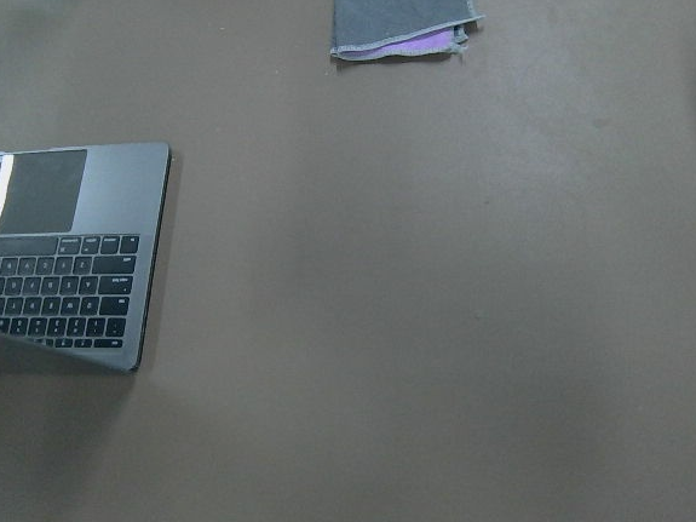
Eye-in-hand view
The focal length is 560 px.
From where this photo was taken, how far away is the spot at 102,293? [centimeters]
48.7
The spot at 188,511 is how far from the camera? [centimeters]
42.6
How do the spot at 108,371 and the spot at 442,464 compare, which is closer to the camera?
spot at 442,464
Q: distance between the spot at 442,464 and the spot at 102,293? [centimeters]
31.6
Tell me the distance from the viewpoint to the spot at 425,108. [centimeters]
48.6
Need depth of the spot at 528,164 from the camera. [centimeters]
45.2
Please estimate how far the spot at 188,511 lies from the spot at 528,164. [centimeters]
38.0
